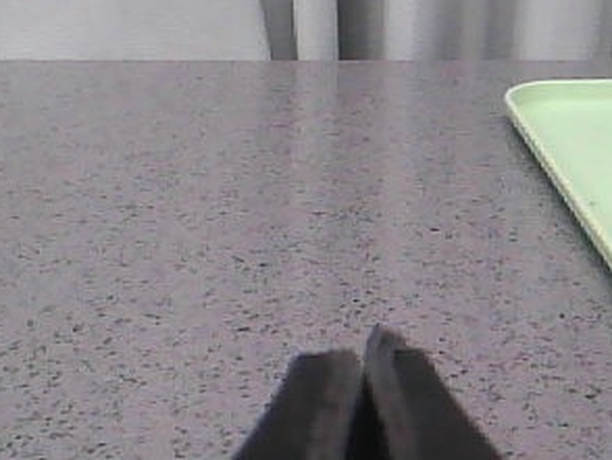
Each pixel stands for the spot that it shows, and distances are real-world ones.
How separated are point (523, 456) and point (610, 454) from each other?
0.90 inches

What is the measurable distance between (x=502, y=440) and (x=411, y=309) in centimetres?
7.5

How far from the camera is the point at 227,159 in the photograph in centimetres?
48.1

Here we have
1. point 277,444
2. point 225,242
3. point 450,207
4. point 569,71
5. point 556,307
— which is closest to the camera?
point 277,444

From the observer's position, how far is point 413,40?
65.3cm

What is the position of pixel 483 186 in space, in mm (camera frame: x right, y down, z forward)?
(78, -19, 443)

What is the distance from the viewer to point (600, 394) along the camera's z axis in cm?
29.2

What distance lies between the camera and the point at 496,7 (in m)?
0.662

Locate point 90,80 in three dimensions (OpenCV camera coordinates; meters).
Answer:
(-0.127, -0.089, 0.607)

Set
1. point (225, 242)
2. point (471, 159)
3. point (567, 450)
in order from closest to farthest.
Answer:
point (567, 450), point (225, 242), point (471, 159)

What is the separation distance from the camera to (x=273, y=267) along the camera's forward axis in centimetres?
37.2

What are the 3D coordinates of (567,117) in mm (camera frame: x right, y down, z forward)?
(137, -59, 527)

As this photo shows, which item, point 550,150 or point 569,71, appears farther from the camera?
point 569,71

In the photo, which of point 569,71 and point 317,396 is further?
point 569,71

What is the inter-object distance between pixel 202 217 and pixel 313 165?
0.075 m

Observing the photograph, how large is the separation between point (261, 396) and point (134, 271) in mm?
96

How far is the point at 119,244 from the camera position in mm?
391

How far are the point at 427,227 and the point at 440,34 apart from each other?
29.5 centimetres

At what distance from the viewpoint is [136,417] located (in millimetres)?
287

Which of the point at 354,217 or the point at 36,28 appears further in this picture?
the point at 36,28

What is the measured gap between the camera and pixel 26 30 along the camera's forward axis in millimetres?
648

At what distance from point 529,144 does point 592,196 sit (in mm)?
55

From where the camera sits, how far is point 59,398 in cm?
29.7
